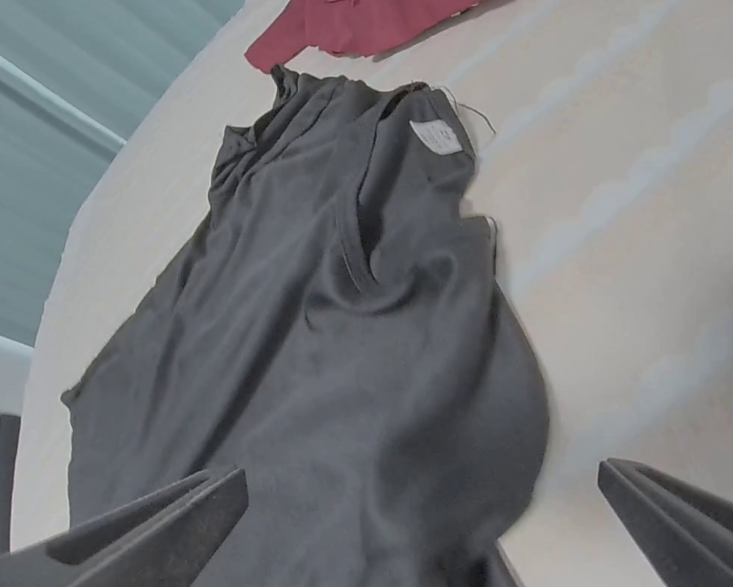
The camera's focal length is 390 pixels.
Operator: Point (x=181, y=387) or point (x=706, y=145), farther from camera?
Robot: point (x=181, y=387)
Operator: Need depth of point (x=137, y=338) from the camera.
Robot: roughly 38.3 cm
Operator: Which one is deeper in the image, point (x=110, y=458) or point (x=376, y=415)?
Robot: point (x=110, y=458)
Operator: distance camera point (x=379, y=204)
Robot: roughly 21.3 cm
Operator: Can you tell how far point (x=422, y=216) is from the camera?
Robot: roughly 19.5 cm
Operator: Distance between point (x=706, y=145) and point (x=376, y=415) please
Robot: roughly 19.2 cm
